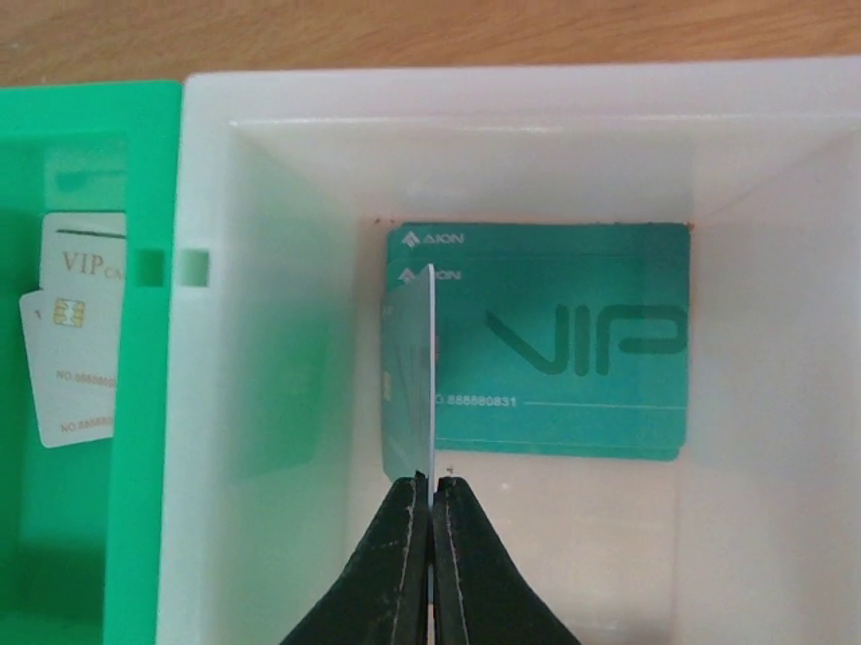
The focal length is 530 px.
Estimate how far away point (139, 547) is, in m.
0.094
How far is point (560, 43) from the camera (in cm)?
16.0
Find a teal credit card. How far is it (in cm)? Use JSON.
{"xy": [563, 319], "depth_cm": 15.4}
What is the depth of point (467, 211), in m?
0.149
